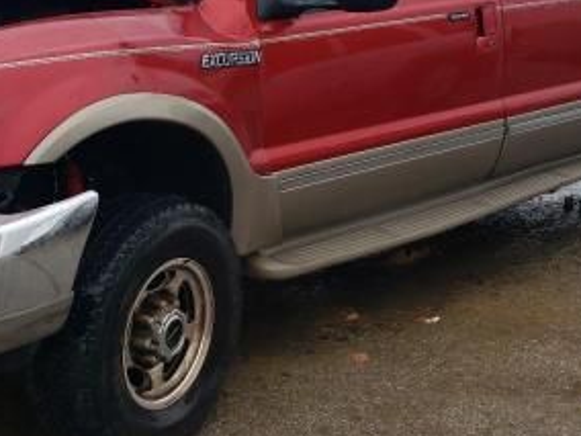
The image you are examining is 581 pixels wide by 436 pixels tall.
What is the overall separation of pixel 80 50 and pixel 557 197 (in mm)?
4166

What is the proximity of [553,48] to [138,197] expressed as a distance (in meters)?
2.26

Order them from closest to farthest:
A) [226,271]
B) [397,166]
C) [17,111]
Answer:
[17,111] → [226,271] → [397,166]

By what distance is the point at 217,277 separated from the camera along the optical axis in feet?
11.5

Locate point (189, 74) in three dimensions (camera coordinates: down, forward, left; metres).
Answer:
(-0.45, 3.37, 0.32)

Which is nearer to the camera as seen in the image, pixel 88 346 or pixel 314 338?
pixel 88 346

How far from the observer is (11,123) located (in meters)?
2.90

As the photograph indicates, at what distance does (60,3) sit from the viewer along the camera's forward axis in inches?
135

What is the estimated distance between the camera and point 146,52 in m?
3.27

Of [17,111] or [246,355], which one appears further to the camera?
[246,355]

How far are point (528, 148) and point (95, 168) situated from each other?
2.18m

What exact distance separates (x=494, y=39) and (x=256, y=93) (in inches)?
51.2

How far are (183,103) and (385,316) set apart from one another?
1.75 m

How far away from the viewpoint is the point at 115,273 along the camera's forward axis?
3.14m

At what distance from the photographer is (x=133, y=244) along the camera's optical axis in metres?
3.18

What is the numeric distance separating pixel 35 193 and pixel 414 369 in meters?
1.70

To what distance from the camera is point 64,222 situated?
2900mm

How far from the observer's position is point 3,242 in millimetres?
2784

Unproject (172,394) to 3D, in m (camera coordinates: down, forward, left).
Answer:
(0.56, 3.49, 0.38)

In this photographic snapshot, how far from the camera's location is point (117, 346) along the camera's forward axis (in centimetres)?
320

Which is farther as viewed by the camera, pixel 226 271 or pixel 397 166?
pixel 397 166

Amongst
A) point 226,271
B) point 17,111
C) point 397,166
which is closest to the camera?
point 17,111

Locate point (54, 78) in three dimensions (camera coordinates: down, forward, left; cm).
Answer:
(-39, 302, 67)
